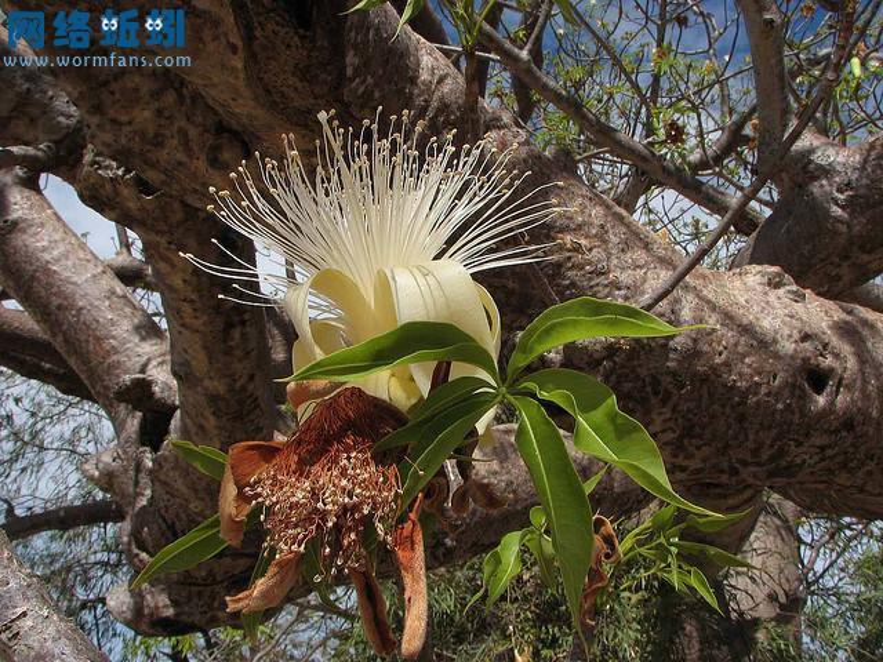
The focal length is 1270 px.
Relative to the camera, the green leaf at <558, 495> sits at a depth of seventeen inches.
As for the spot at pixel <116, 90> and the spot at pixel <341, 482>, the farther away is the spot at pixel <116, 90>.
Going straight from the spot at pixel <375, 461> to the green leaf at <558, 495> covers three inches.
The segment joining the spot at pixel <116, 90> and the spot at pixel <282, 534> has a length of eleven inches.
